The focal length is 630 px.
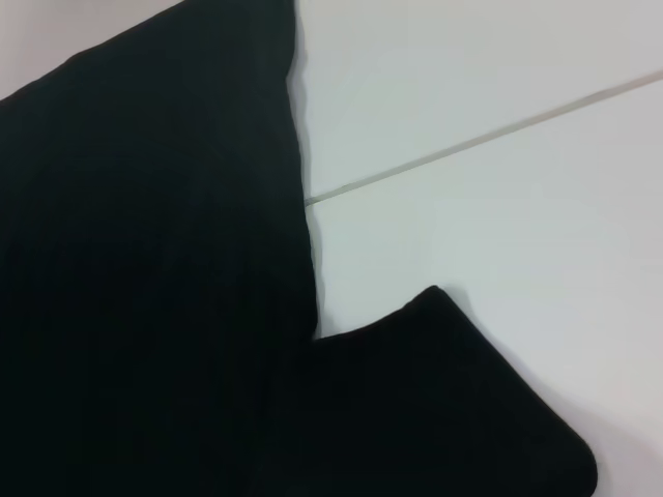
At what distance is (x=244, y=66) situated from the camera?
47.0cm

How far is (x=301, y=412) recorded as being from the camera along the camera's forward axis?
27.6 cm

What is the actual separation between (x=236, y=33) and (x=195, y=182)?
151 millimetres

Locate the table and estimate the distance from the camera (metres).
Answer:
[466, 144], 0.333 metres

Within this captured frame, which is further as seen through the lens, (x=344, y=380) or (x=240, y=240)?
(x=240, y=240)

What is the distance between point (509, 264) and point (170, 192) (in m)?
0.242

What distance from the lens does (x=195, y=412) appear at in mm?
302

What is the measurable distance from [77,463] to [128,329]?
0.076 meters

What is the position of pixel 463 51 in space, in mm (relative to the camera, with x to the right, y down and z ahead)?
(75, -120, 379)

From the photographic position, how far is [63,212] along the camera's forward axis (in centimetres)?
46.6

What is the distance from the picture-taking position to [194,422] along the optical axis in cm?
29.9

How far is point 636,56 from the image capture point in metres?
0.318

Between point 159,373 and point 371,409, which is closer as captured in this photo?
point 371,409

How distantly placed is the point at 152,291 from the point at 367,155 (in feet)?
0.489

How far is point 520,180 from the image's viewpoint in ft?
0.996

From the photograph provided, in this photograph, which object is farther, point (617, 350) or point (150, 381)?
point (150, 381)

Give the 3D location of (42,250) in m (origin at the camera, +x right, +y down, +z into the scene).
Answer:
(-0.209, 0.000, 0.449)

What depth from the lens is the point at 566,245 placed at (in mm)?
272
